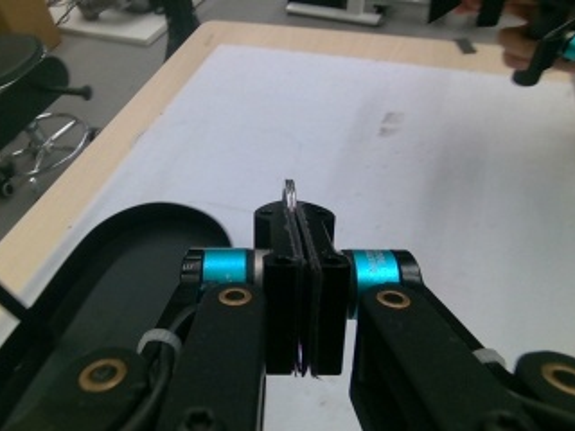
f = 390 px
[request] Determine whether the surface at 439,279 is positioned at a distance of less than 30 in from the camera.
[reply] Yep.
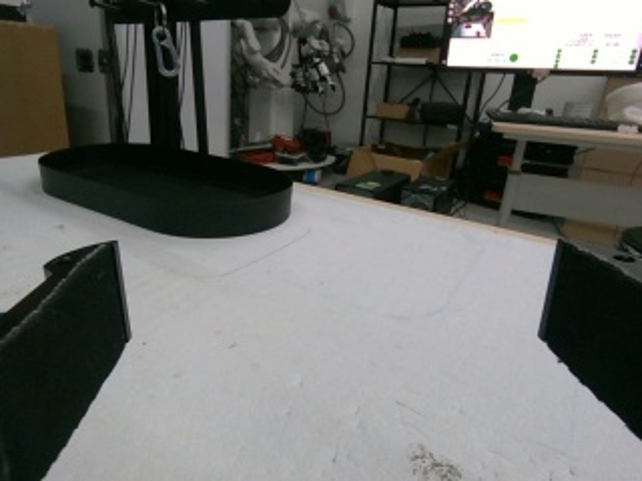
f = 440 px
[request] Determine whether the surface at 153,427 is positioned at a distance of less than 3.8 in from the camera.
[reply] Nope.
